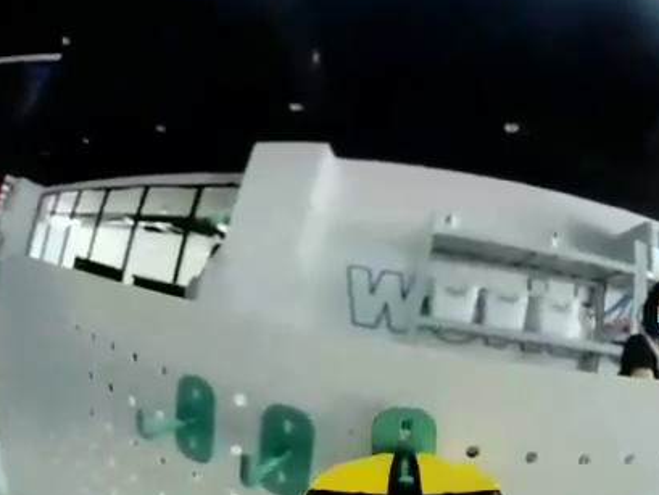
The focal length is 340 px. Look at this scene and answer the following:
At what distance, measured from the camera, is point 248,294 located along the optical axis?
2.62 metres

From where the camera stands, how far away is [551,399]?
0.10 metres

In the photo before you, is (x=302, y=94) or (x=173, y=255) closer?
(x=302, y=94)

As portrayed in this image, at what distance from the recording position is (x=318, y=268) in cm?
276.3

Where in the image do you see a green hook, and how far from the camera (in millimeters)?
[403, 431], 111 millimeters

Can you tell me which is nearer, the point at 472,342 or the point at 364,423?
the point at 364,423

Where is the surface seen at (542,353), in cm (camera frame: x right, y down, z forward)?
(152.1, 75.1, 203.0)

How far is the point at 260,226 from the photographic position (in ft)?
9.07

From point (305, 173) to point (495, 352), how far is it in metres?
2.04

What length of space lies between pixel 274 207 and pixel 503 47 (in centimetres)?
203.1

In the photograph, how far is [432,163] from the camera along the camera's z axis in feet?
8.86

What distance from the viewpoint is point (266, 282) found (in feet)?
8.58

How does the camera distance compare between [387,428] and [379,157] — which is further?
[379,157]

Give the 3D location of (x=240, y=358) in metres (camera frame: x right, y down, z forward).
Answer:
(-0.042, 0.049, 0.146)

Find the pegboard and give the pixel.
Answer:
[92,461]

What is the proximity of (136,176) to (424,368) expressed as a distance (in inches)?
197.36

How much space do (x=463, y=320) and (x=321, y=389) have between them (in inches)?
75.70

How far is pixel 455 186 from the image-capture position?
2628mm

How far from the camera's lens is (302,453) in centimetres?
12.7
